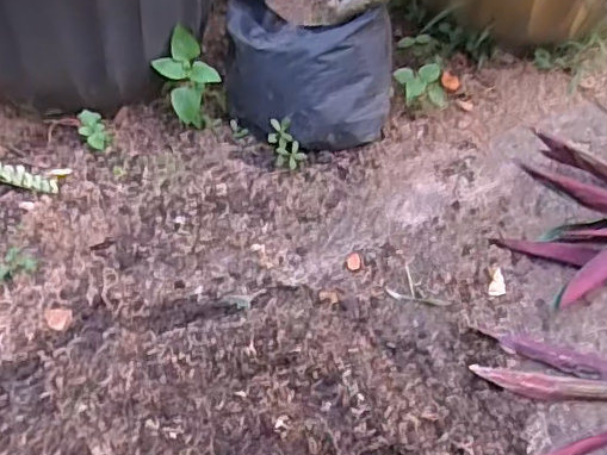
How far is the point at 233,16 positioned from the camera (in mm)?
929

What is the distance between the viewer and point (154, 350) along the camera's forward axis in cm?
62.8

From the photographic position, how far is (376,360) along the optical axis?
0.686 metres

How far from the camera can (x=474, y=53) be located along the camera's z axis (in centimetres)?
107.9

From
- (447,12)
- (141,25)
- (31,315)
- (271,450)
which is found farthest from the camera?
(447,12)

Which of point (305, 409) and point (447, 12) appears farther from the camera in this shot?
point (447, 12)

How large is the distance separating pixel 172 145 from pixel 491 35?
0.499 metres

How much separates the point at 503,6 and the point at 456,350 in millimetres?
517

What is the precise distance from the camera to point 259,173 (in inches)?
35.41

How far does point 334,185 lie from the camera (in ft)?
2.947

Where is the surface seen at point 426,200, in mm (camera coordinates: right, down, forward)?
(154, -34, 888)

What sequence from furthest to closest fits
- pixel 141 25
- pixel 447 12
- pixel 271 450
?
pixel 447 12
pixel 141 25
pixel 271 450

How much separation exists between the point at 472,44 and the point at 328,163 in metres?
0.309

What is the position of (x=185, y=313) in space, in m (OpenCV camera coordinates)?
(-0.128, 0.094, 0.763)

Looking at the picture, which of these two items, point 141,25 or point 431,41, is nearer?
point 141,25

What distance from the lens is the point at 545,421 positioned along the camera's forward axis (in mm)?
702

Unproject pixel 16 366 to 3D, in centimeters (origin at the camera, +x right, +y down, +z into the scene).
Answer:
(-29.3, 14.2, 71.1)

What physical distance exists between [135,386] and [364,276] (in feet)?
1.040

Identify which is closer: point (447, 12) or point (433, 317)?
point (433, 317)

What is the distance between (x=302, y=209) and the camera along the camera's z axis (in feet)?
2.861

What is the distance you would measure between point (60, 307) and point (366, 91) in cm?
45.4

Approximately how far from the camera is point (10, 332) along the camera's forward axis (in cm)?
73.6

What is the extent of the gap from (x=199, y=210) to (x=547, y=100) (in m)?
0.524
